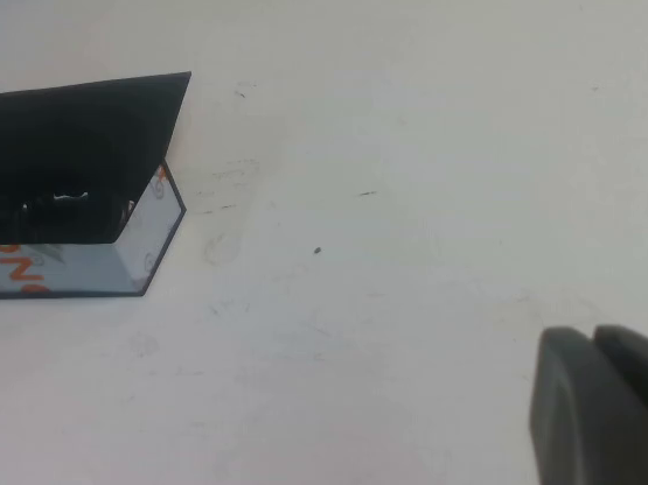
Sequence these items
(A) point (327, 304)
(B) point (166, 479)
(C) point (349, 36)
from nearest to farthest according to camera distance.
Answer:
(B) point (166, 479) → (A) point (327, 304) → (C) point (349, 36)

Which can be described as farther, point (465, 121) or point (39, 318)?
point (465, 121)

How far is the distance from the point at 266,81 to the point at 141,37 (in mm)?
158

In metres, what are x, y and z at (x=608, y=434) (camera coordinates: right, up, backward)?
(0.032, -0.022, -0.081)

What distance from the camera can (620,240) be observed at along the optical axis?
1.028ft

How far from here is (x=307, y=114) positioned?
446mm

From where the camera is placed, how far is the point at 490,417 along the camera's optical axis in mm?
260

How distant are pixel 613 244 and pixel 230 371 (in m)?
0.177

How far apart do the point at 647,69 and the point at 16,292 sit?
370mm

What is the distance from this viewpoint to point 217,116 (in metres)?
0.467

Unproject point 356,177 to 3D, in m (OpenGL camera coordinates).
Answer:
(0.018, 0.036, -0.388)

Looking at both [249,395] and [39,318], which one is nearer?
[249,395]

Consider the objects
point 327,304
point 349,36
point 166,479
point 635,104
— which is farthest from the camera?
point 349,36

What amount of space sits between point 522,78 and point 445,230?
0.458 feet

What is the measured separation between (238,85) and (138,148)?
143 mm

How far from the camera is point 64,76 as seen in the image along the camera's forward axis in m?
0.561

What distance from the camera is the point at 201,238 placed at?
1.232ft

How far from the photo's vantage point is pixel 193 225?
385 mm

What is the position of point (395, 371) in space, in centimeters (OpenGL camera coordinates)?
(2.9, -5.2, -28.4)

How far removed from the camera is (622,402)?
0.082m

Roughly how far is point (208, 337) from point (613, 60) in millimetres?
291

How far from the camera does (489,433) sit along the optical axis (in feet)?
0.837

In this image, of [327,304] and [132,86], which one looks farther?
[132,86]
